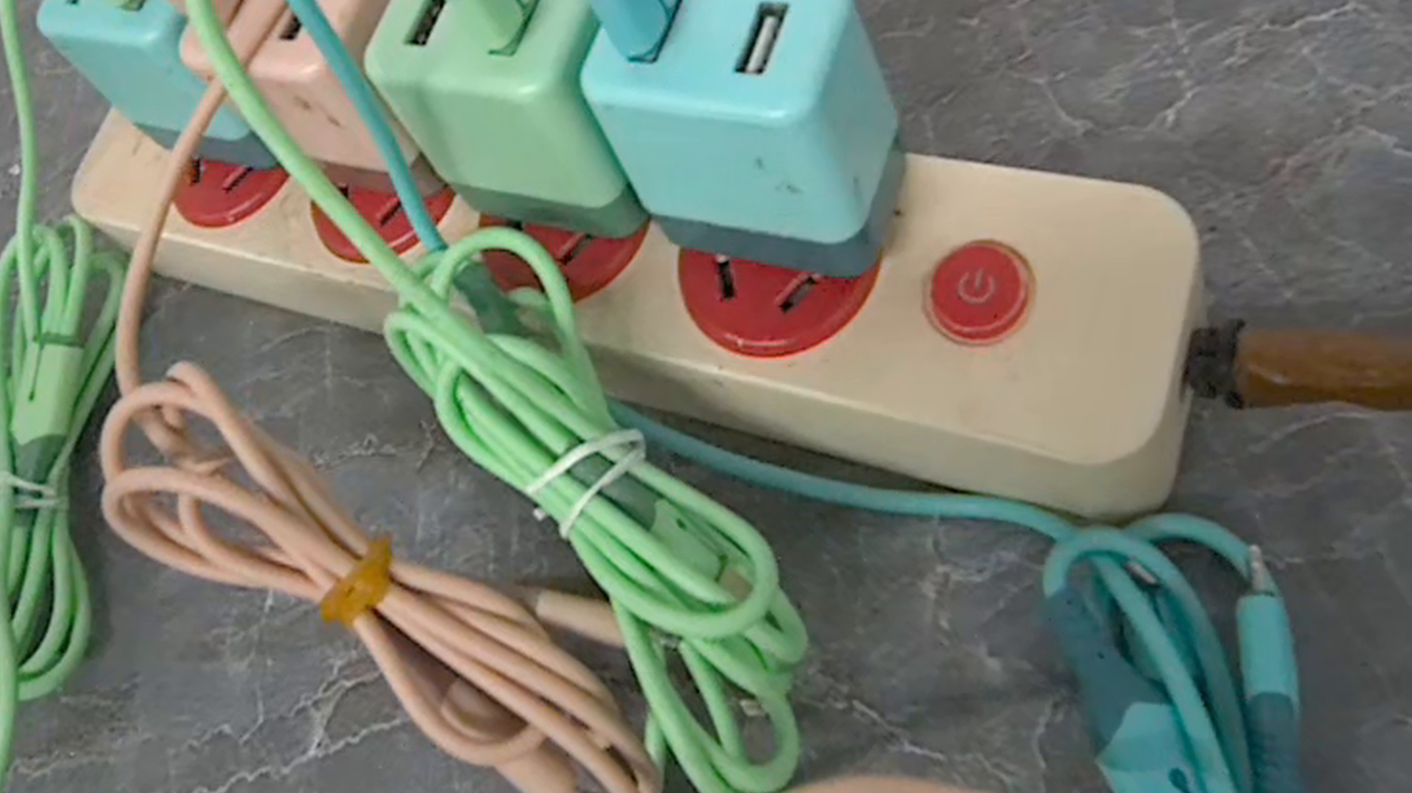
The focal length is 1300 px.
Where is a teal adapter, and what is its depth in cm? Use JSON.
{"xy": [752, 125], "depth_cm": 18.7}
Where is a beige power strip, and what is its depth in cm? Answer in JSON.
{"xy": [1034, 406], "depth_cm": 20.0}
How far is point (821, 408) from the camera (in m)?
0.218
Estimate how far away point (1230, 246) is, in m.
0.228
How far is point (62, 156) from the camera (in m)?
0.374
